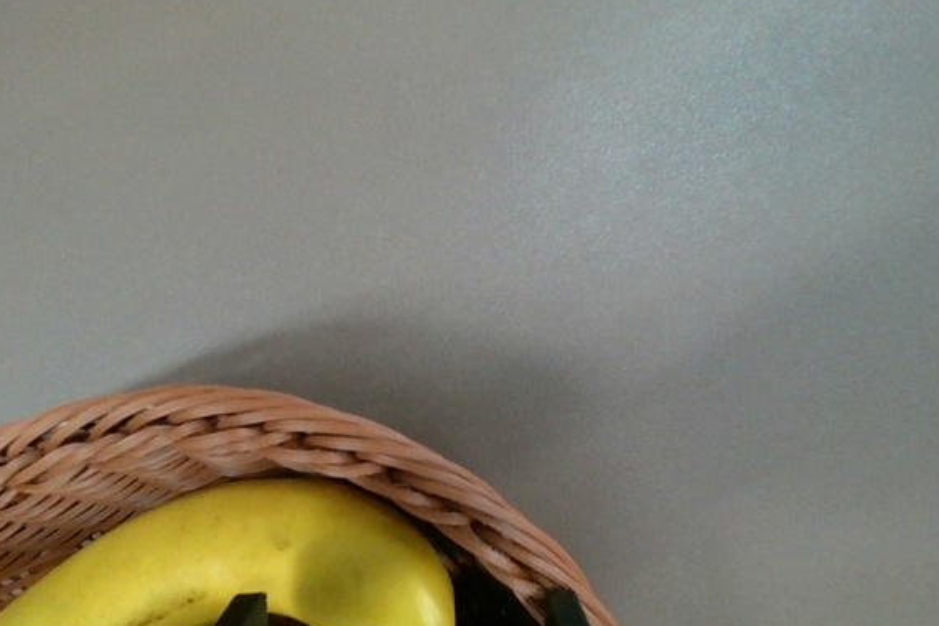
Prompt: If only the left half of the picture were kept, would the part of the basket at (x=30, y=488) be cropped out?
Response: no

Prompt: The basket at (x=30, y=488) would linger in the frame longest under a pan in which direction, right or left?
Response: left

